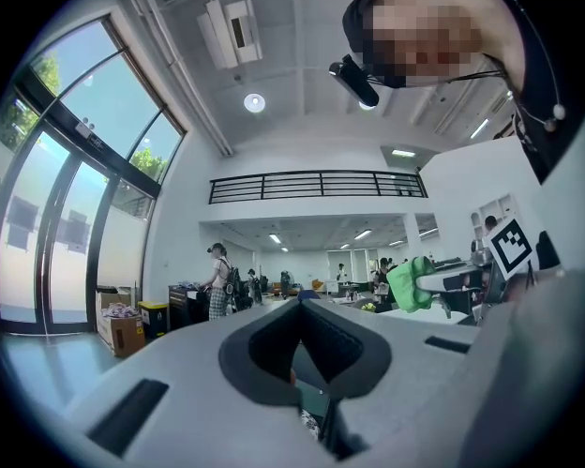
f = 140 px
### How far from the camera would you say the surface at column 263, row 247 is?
approximately 6309 millimeters

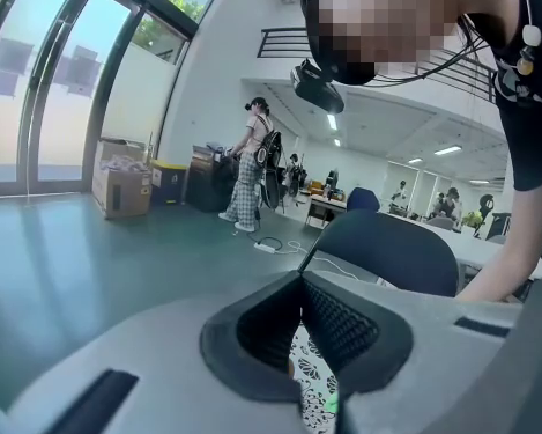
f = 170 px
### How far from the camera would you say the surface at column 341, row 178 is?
approximately 5520 millimeters

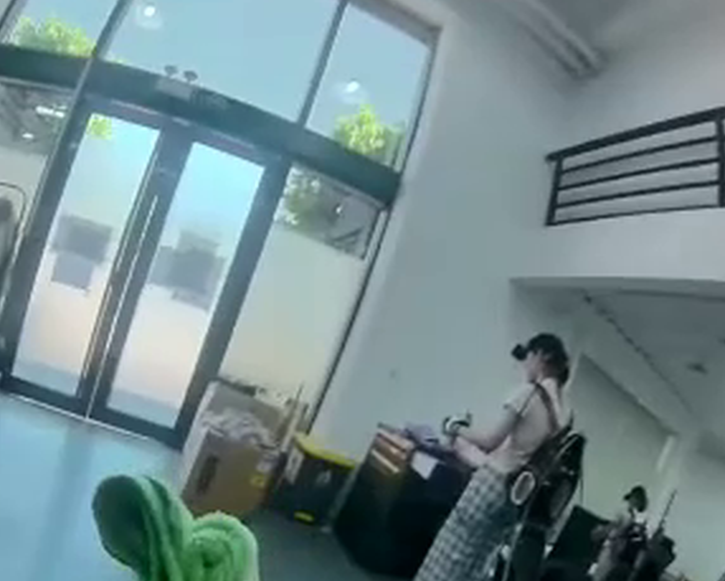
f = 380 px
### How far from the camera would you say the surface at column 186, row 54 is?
approximately 2696 millimeters

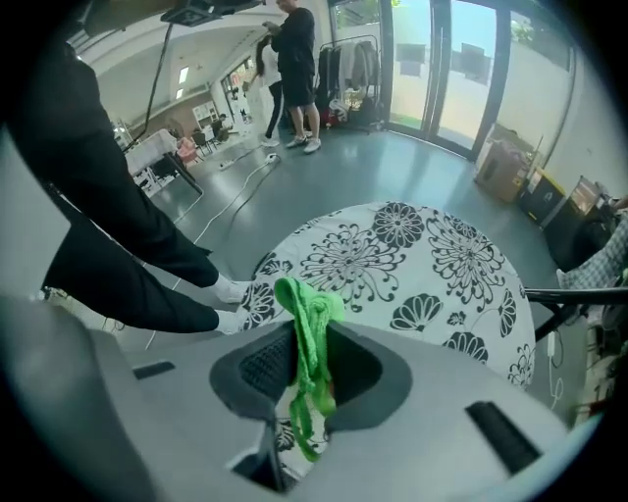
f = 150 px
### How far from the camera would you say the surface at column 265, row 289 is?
approximately 164 millimeters

